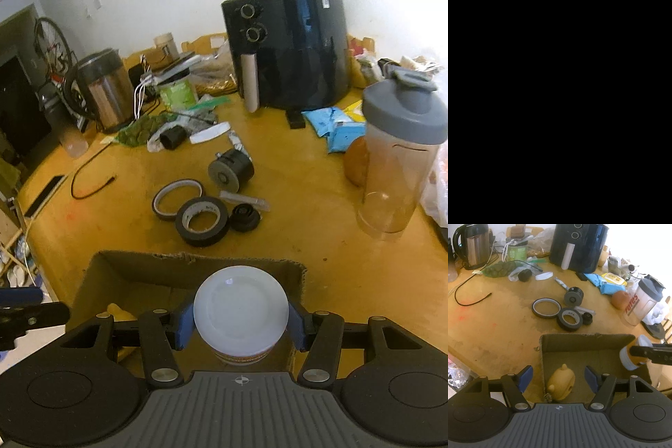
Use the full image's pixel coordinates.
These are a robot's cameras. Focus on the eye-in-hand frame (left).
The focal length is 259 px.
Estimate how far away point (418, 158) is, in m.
0.185
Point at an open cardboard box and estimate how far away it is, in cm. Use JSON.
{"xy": [134, 265], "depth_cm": 27.9}
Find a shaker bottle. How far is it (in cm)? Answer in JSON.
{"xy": [400, 155], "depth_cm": 19.2}
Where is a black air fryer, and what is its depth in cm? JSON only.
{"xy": [289, 52], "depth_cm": 40.9}
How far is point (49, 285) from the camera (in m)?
0.357
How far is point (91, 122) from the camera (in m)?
0.777
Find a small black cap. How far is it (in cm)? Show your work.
Position in the image: (245, 217)
Edge pixels: (231, 214), (259, 223)
Size in the image = sqrt((259 - 231)^2 + (223 - 214)^2) = 29 px
Actual size ≈ 3.8 cm
Distance = focal length * actual size / size in the image = 259 * 3.8 / 29 = 33.9 cm
